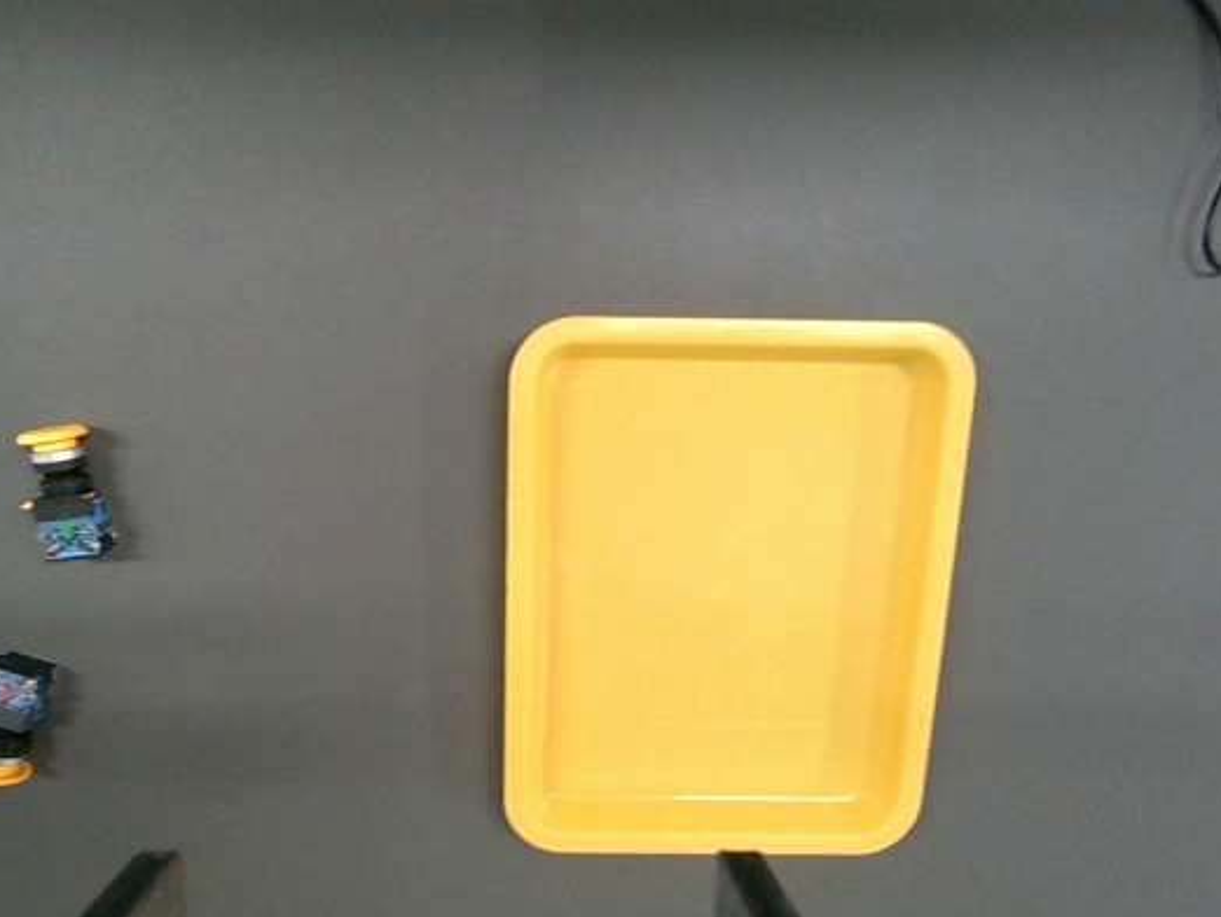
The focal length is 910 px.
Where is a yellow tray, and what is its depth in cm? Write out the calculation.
Position in the image: (735, 585)
Edges: (504, 583), (950, 591)
Apparent size = sqrt((950 - 504)^2 + (591 - 583)^2) = 446 px
True size ≈ 26.8 cm
Depth = focal length * true size / apparent size = 910 * 26.8 / 446 = 54.7 cm
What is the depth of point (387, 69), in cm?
50.4
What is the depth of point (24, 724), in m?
0.570
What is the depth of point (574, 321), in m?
0.508
